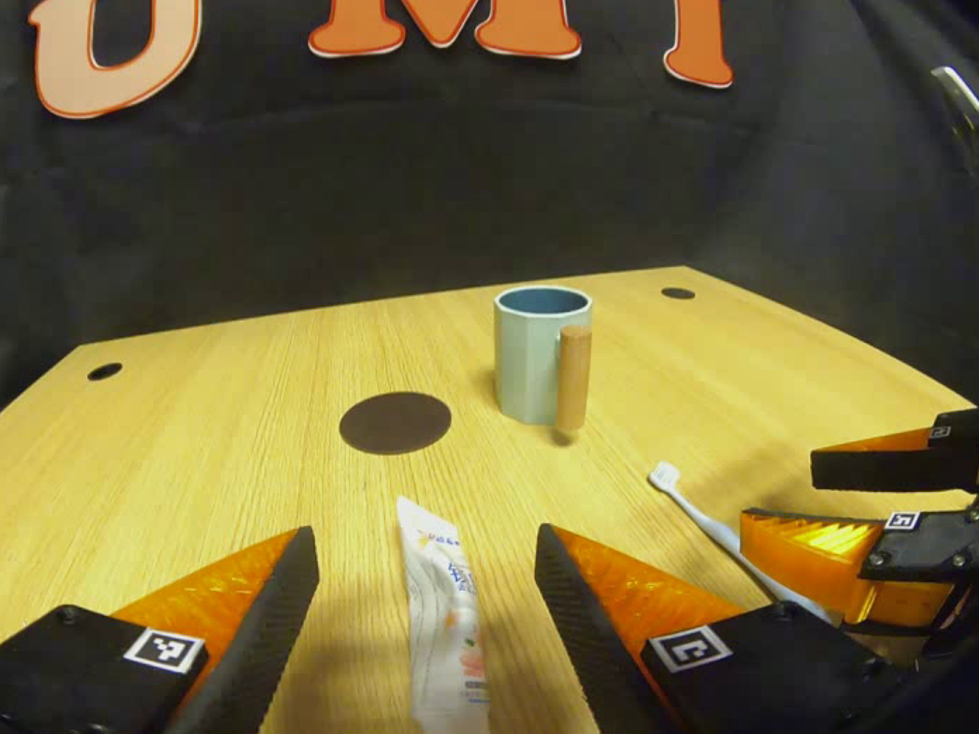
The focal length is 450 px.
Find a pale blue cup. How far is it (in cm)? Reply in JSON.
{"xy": [539, 353], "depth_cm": 29.6}
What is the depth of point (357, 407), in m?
0.356
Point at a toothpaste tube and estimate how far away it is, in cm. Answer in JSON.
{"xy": [445, 625], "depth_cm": 16.4}
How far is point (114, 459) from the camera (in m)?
0.292
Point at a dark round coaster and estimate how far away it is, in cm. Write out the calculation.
Pixel: (395, 422)
Edges: (339, 423), (450, 423)
Size in pixels = 450 - 339 = 111 px
True size ≈ 8.5 cm
Depth = focal length · true size / size in pixels = 450 · 8.5 / 111 = 34.5 cm
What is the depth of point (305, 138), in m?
0.493
